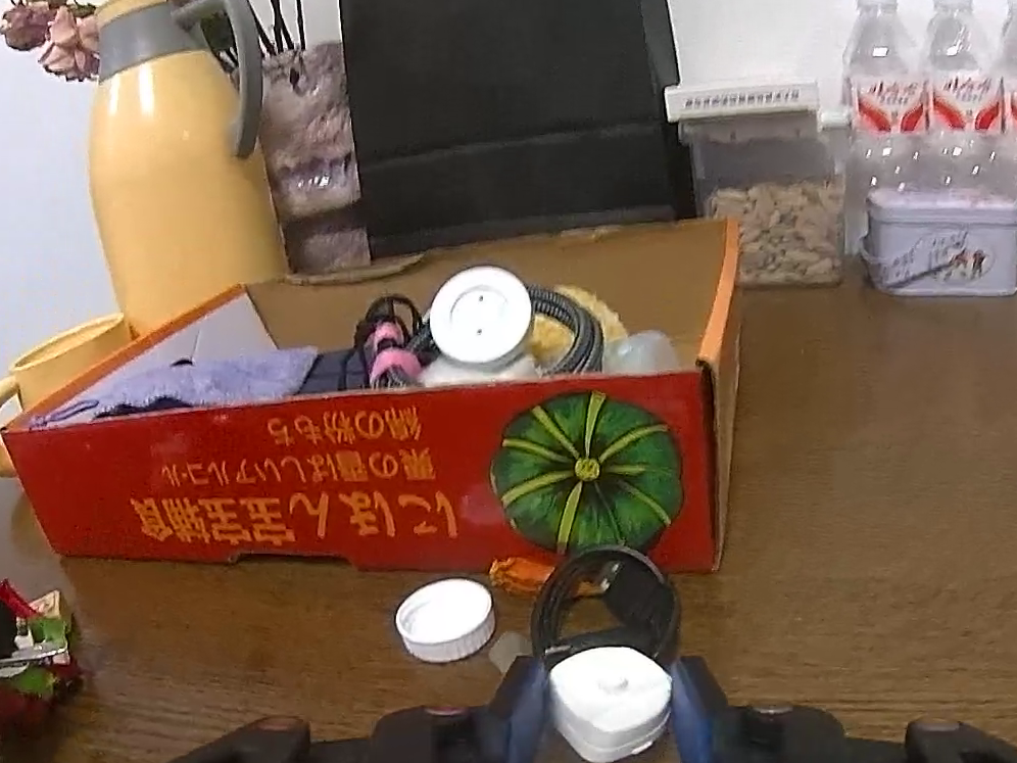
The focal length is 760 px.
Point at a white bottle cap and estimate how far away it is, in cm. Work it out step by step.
Location: (448, 621)
Opposite edges: (397, 633), (494, 609)
Span in the image = sqrt((494 - 397)^2 + (633 - 609)^2) = 100 px
Physical span ≈ 3.1 cm
Distance from the camera = focal length * physical span / span in the image = 760 * 3.1 / 100 = 23.6 cm
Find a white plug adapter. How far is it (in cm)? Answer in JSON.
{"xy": [612, 706], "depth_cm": 12.9}
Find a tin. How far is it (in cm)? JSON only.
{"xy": [941, 246], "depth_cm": 45.6}
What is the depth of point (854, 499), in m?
0.268
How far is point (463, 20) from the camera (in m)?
0.481
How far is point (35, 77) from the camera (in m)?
0.677
